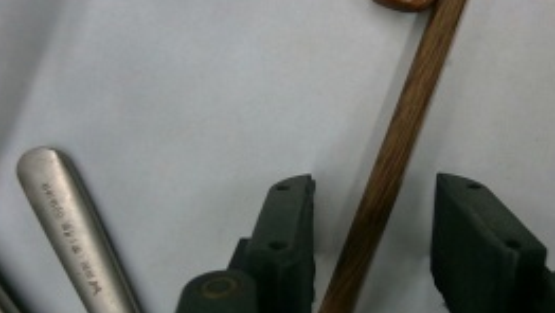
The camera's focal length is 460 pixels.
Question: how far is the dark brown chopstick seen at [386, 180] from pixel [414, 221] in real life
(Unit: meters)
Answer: 0.012 m

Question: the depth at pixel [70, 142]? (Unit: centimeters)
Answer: 12.0 cm

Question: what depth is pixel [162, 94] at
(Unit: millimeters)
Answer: 115 mm

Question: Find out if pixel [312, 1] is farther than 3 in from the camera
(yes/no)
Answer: yes

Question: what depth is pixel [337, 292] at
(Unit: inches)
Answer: 4.3 in

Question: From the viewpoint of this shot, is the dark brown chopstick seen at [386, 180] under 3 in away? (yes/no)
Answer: no

